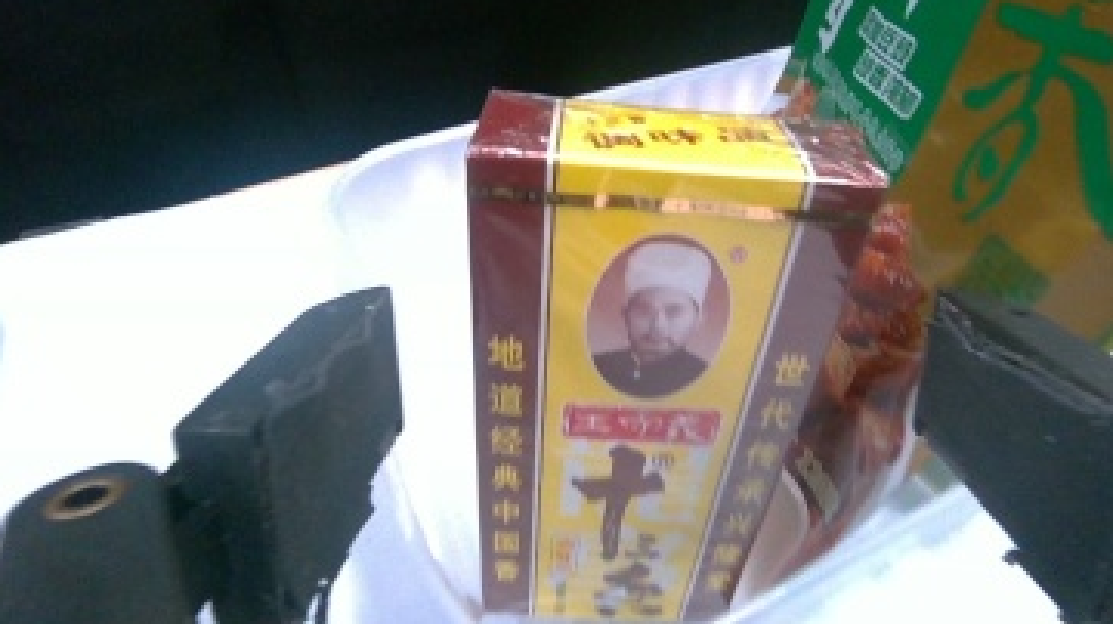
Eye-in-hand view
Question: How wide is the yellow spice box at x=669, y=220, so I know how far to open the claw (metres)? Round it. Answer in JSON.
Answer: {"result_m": 0.06}

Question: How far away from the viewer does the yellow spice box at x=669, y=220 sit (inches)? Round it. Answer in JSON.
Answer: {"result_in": 4}

